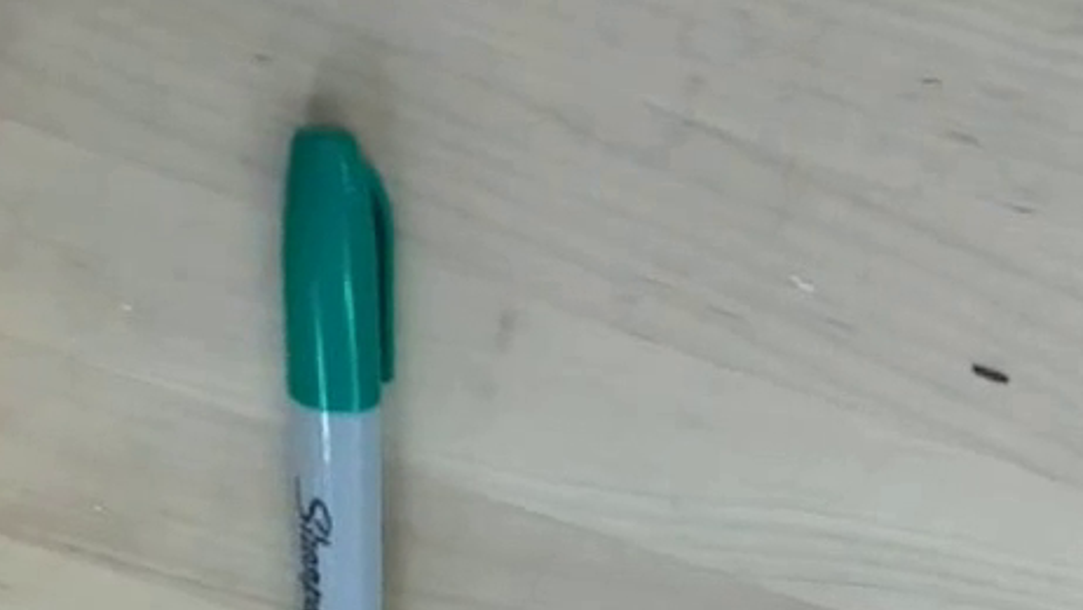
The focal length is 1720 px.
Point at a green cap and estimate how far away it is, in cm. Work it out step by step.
Pixel: (343, 240)
Edges: (338, 130), (338, 411)
Span in the image = 411 − 130 = 281 px
True span ≈ 5.2 cm
Depth = focal length × true span / span in the image = 1720 × 5.2 / 281 = 31.8 cm
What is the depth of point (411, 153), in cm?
32.5
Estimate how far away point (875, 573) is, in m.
0.357
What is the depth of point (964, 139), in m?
0.322
